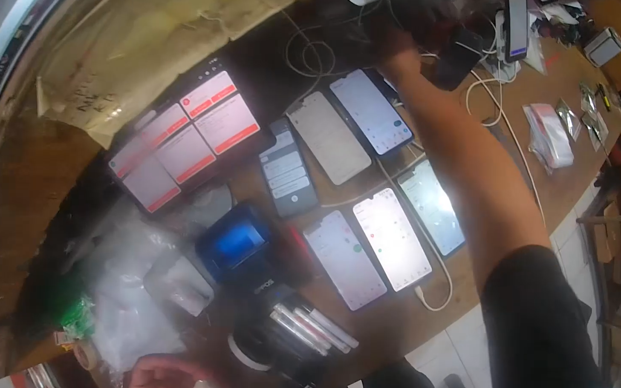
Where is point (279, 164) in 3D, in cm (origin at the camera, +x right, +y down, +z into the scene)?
(-5.0, -4.8, 42.7)

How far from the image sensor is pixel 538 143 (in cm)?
38.8

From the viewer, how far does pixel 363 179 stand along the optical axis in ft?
1.360

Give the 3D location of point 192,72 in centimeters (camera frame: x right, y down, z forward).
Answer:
(-15.6, -16.2, 29.3)

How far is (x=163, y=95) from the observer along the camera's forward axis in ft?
0.977

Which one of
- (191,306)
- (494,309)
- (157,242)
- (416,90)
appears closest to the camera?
(494,309)

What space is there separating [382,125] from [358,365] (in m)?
0.421

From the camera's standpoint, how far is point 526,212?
6.44 inches

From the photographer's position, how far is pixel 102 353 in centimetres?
45.8

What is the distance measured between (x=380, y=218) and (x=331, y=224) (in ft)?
0.254

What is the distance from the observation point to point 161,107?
304 mm

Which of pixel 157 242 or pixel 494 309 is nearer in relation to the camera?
pixel 494 309

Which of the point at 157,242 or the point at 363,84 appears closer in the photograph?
the point at 157,242

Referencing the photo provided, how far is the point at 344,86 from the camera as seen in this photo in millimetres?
433

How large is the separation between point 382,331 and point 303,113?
1.303 feet

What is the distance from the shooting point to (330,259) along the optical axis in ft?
1.329

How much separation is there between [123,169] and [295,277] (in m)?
0.329

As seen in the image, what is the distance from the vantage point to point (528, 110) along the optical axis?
1.310ft

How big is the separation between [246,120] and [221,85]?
62 mm

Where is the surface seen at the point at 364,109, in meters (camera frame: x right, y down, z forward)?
(0.090, -0.144, 0.423)

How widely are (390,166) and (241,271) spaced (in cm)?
30.4

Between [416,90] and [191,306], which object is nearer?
[416,90]

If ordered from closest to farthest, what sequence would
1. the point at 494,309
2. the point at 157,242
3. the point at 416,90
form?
the point at 494,309, the point at 416,90, the point at 157,242
